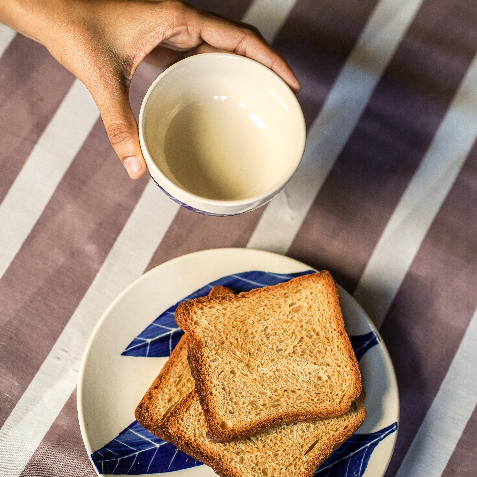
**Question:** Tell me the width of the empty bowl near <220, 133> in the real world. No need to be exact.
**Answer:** That'd be about 10 cm.

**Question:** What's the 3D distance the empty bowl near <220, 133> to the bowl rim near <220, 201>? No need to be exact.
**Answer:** 7 cm or so.

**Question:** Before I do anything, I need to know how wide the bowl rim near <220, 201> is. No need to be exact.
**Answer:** About 9 cm across.

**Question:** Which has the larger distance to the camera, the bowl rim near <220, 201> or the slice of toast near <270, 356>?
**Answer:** The slice of toast, I'd say.

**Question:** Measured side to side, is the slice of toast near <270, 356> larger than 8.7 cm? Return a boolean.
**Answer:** True

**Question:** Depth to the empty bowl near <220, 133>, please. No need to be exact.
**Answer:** It's roughly 41 cm from the lens.

